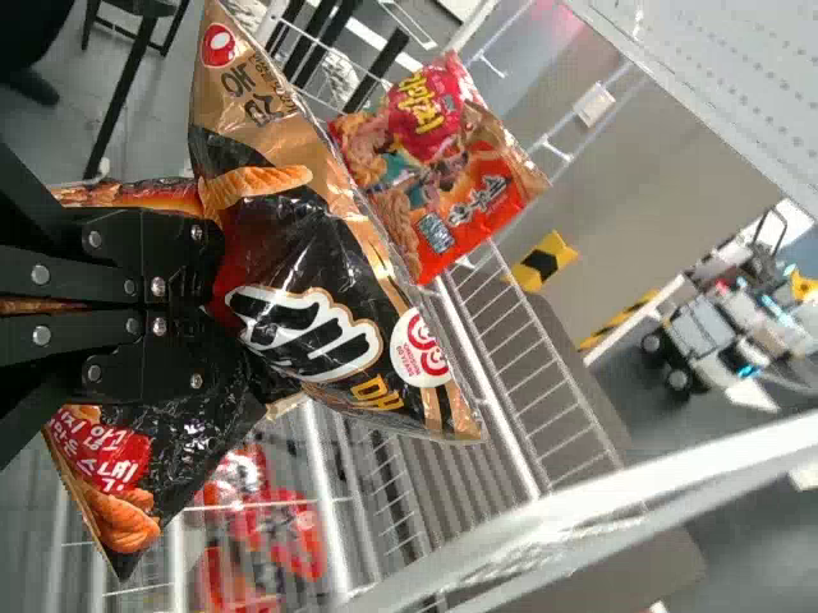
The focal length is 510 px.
- the red-and-brown snack bag at (444, 173) width: 203 millimetres
- distance camera to the red-and-brown snack bag at (444, 173): 625 millimetres
